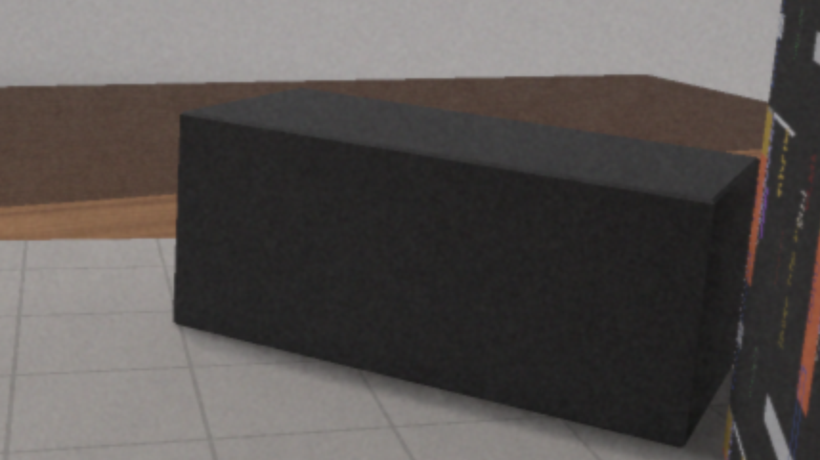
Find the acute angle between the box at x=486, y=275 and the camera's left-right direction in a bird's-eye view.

approximately 26°

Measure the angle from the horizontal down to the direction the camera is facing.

approximately 15°

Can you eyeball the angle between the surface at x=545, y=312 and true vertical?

approximately 0°

